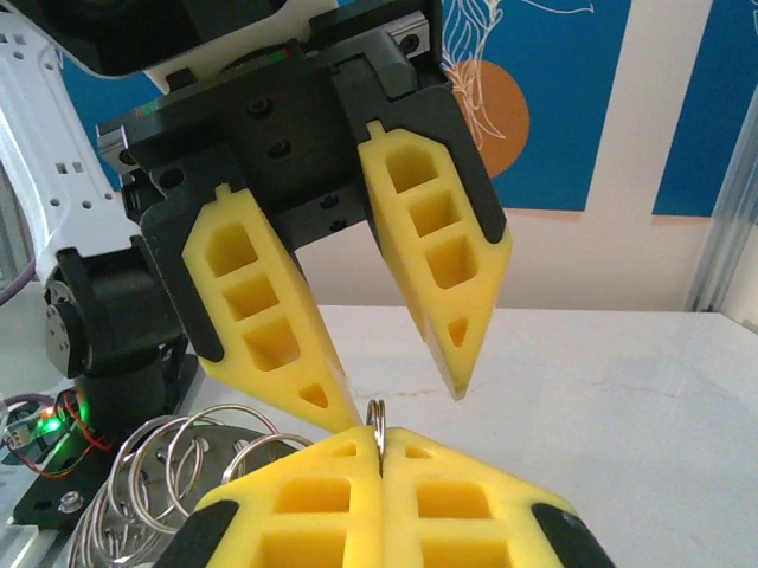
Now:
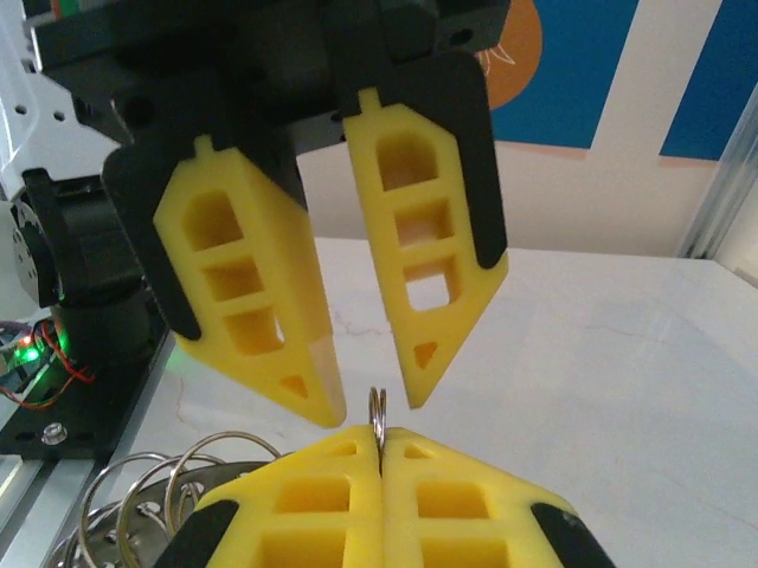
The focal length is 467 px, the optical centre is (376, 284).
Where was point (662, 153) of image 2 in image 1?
[655, 212]
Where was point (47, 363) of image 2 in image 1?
[68, 433]
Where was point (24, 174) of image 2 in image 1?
[57, 254]
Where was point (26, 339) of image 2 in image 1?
[49, 409]
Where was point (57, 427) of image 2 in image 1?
[74, 496]
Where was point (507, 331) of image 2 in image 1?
[516, 390]
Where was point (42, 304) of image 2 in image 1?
[69, 375]
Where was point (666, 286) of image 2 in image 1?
[673, 340]
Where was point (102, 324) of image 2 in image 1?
[122, 392]
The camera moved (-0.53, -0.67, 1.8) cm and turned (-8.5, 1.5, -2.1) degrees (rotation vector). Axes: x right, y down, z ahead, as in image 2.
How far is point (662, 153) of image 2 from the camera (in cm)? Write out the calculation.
Same point in image 1: (655, 212)
Lens distortion: small
Corrected for the turn = (655, 212) rotated by (8.5, -1.5, 2.1) degrees = (651, 151)
Disparity in x = 651 - 662 = -11 px
Pixels from centre = 651 - 376 = 275 px
Depth = (focal length * move right - pixels from centre * move ahead) / disparity = (467 * (-0.53) - 275 * 1.8) / (-11) = (-247.51 - 495) / (-11) = -742.51 / (-11) = 67.5 cm
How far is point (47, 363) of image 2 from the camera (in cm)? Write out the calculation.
Same point in image 1: (68, 433)
Lens distortion: small
Corrected for the turn = (68, 433) rotated by (8.5, -1.5, 2.1) degrees = (57, 350)
Disparity in y = 350 - 363 = -13 px
Pixels from centre = 350 - 284 = 66 px
Depth = (focal length * move down - pixels from centre * move ahead) / disparity = (467 * (-0.67) - 66 * 1.8) / (-13) = (-312.89 - 118.8) / (-13) = -431.69 / (-13) = 33.2 cm
